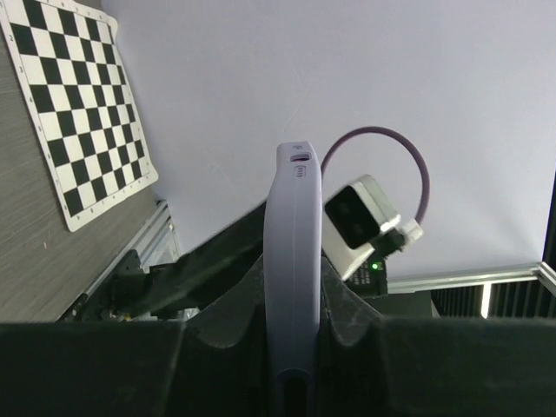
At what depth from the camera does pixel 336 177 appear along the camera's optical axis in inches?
34.38

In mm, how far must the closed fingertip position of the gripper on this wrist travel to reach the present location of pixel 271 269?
69

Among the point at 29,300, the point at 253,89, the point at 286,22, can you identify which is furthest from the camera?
the point at 253,89

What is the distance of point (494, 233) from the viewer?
0.910m

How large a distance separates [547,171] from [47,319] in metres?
1.018

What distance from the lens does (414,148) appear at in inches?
32.42

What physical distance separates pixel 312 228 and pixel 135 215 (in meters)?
0.740

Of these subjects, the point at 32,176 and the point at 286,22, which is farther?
the point at 286,22

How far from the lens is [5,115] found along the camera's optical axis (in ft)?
1.519

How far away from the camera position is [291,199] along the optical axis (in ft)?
0.277

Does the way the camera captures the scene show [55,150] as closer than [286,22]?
Yes

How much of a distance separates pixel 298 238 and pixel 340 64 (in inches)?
30.19

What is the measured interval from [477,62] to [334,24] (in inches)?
12.21

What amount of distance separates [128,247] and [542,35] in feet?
3.029

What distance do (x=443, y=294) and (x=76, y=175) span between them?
209.84 inches

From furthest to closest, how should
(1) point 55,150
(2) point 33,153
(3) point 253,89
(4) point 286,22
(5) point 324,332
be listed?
(3) point 253,89 > (4) point 286,22 > (1) point 55,150 > (2) point 33,153 > (5) point 324,332

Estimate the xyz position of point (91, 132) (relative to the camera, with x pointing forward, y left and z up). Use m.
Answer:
(0.638, 0.309, 0.127)

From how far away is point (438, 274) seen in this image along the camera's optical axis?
965mm

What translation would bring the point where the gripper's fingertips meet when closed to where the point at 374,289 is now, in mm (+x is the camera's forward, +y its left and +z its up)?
(185, -83, -55)

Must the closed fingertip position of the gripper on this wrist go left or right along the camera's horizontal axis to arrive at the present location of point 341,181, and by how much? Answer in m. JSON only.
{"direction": "right", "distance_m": 0.146}

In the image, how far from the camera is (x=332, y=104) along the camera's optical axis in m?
0.807

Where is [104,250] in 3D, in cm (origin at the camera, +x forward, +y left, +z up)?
(64.2, 28.9, -7.1)

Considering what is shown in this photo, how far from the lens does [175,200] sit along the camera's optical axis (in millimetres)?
919

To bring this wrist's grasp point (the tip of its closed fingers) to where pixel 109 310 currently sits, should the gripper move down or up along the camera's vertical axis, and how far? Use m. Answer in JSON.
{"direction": "down", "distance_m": 0.146}

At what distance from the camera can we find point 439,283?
954 millimetres

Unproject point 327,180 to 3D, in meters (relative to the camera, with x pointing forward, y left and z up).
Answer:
(0.877, -0.117, 0.066)

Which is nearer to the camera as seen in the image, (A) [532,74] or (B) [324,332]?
(B) [324,332]
